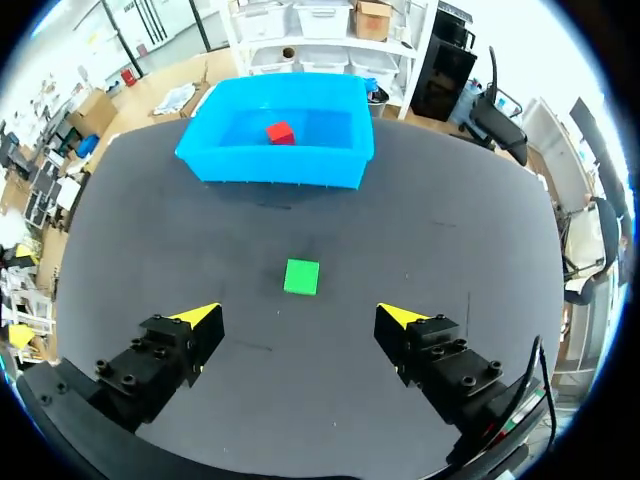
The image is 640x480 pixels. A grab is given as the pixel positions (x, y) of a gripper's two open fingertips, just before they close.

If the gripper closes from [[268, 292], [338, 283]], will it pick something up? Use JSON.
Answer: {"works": true}

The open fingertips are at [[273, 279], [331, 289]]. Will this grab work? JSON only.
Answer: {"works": true}

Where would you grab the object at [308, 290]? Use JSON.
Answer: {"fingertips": [[278, 275], [328, 282]]}

